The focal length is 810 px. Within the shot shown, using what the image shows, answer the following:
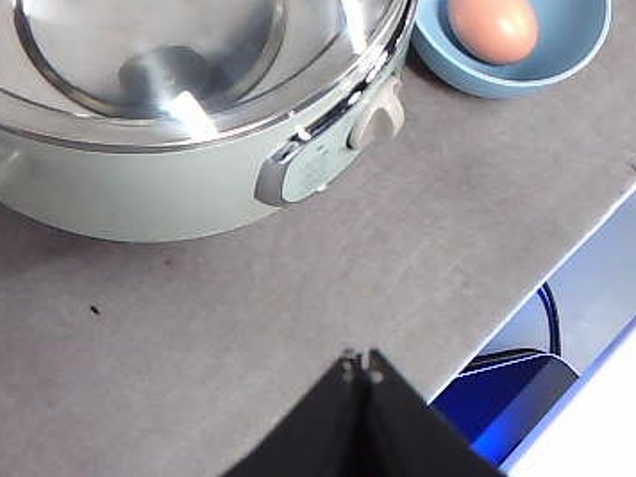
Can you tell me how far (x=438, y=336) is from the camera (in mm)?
431

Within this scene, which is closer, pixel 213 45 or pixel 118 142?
pixel 118 142

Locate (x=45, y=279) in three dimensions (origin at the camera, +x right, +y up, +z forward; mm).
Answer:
(-139, -21, 425)

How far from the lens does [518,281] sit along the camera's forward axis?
44.4 centimetres

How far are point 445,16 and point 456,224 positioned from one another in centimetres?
12.7

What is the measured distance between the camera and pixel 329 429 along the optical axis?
0.102 m

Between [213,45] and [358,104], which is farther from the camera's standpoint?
[213,45]

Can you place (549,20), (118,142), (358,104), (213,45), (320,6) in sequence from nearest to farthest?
(118,142) → (358,104) → (320,6) → (213,45) → (549,20)

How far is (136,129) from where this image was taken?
303mm

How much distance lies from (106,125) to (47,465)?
0.604 ft

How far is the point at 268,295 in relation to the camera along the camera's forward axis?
43.0cm

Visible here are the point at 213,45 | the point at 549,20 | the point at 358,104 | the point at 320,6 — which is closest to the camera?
the point at 358,104

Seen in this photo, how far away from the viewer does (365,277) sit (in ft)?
1.436

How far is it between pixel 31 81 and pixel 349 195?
0.563 ft

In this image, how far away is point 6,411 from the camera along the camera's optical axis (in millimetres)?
404

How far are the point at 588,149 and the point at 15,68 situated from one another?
12.42 inches

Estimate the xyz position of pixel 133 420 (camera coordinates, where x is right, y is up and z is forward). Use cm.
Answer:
(-9.0, -8.9, 40.7)

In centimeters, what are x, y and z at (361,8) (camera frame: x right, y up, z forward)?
(1.8, 9.7, 33.7)

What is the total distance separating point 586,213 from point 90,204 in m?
0.273

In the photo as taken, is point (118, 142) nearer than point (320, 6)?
Yes

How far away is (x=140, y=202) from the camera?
34.8 centimetres

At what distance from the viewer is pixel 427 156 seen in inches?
18.15

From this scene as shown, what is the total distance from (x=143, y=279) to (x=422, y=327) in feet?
0.488
